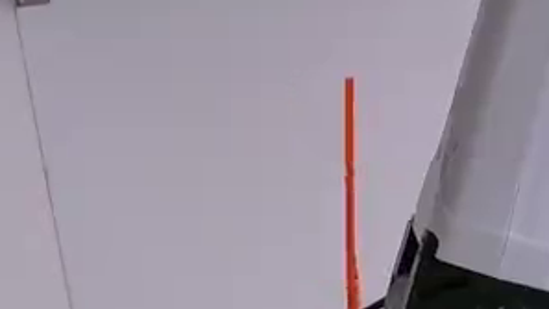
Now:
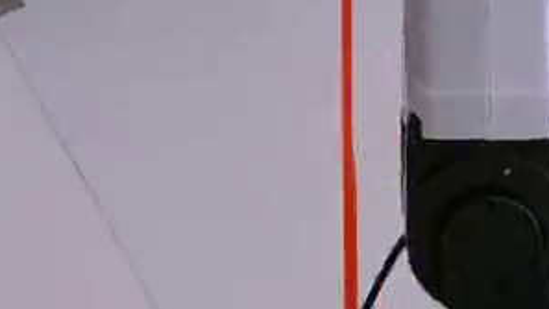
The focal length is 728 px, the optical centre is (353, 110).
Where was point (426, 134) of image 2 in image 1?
[440, 255]
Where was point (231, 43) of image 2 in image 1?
[234, 98]
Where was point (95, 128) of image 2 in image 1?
[76, 140]
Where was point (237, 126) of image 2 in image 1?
[214, 179]
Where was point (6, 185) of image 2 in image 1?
out of view
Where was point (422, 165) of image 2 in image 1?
[428, 283]
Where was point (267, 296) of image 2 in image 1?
out of view
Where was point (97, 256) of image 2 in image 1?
[37, 266]
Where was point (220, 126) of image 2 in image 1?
[198, 174]
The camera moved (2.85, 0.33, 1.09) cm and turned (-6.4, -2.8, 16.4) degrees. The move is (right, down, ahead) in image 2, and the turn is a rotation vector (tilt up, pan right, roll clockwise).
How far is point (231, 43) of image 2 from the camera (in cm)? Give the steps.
In image 1: (234, 98)
Lens distortion: small
Corrected for the turn = (234, 98) rotated by (6.4, 2.8, -16.4) degrees = (259, 47)
Disparity in x = 259 - 231 = 28 px
Pixels from centre = 259 - 353 = -94 px
Depth = (focal length × move right - pixels from centre × move ahead) / disparity = (728 × 2.85 - (-94) × 1.09) / 28 = (2074.8 - (-102.46)) / 28 = 2177.26 / 28 = 77.8 cm
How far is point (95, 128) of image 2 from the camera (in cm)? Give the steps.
In image 1: (76, 140)
Lens distortion: small
Corrected for the turn = (76, 140) rotated by (6.4, 2.8, -16.4) degrees = (124, 130)
Disparity in x = 124 - 95 = 29 px
Pixels from centre = 124 - 353 = -229 px
Depth = (focal length × move right - pixels from centre × move ahead) / disparity = (728 × 2.85 - (-229) × 1.09) / 29 = (2074.8 - (-249.61)) / 29 = 2324.41 / 29 = 80.2 cm
